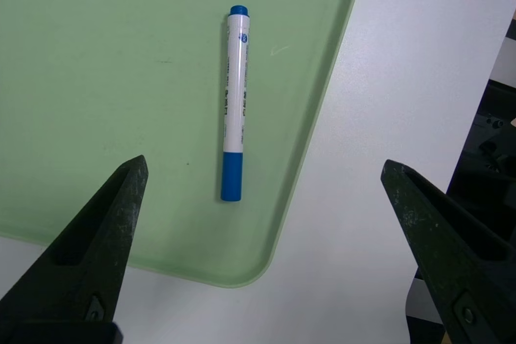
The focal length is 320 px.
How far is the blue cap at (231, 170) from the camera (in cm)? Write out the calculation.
Real span ≈ 3.8 cm
Opposite edges: (230, 201), (232, 152)
Span in pixels = √((232 - 230)² + (201 - 152)²) = 49 px
Depth = focal length × real span / span in pixels = 320 × 3.8 / 49 = 24.8 cm
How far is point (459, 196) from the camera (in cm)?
35.8
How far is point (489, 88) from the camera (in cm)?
37.5
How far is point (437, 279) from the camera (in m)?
0.090
